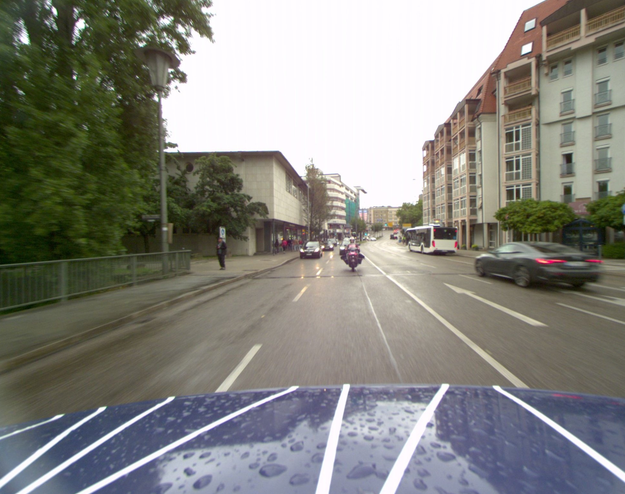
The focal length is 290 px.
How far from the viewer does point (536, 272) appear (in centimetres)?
744

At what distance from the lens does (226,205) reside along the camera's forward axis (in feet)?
77.8

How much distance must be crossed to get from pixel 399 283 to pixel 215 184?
23.0m

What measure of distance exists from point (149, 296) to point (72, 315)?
2.08 metres

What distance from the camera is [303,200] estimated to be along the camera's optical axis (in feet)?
151

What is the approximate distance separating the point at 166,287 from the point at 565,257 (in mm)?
11959

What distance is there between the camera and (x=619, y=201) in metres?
16.9

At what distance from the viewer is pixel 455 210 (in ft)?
121

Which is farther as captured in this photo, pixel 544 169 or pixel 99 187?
pixel 544 169

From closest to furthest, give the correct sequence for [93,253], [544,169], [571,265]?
[571,265] → [93,253] → [544,169]

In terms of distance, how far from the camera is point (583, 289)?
605 cm

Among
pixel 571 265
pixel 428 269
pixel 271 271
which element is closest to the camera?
pixel 571 265

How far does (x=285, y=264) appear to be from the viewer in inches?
810

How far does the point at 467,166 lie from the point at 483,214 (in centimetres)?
621

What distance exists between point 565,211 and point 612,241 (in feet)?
20.8

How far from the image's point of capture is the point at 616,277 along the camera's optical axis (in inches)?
233

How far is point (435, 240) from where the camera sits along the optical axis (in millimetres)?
25976

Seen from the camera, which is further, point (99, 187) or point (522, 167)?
point (522, 167)

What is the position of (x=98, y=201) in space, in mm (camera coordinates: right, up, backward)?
(-7201, 1564, -10905)

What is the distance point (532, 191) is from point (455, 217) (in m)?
12.5

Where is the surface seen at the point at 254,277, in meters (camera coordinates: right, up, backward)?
(-2.56, -1.39, -13.79)

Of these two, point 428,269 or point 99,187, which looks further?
point 428,269

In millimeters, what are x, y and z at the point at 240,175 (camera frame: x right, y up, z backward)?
(-6599, 6704, -28186)
